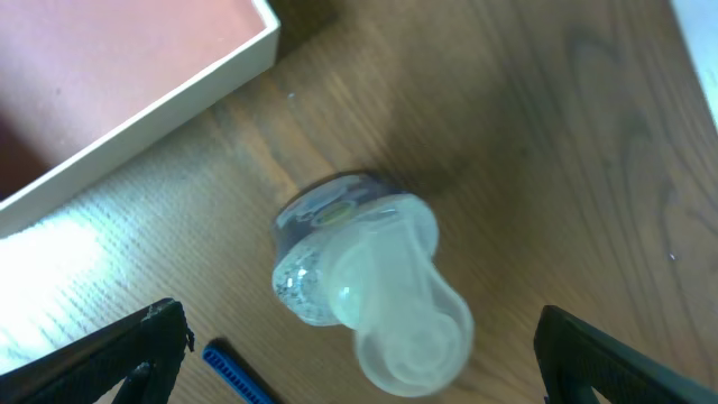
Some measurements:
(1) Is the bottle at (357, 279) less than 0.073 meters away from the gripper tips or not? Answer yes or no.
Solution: yes
